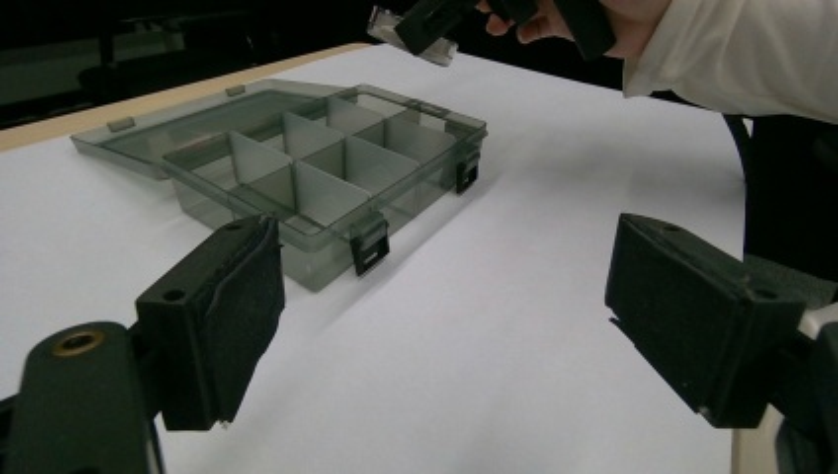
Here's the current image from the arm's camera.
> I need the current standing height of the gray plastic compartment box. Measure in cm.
~4.3 cm
